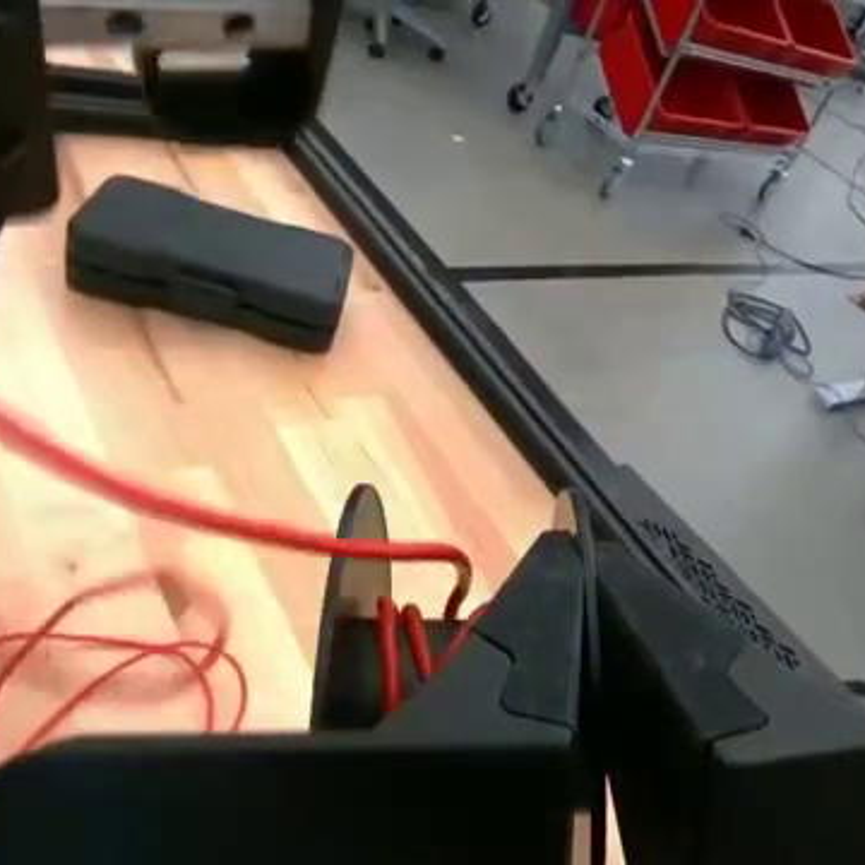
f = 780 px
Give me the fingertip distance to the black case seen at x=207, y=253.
41.7 centimetres
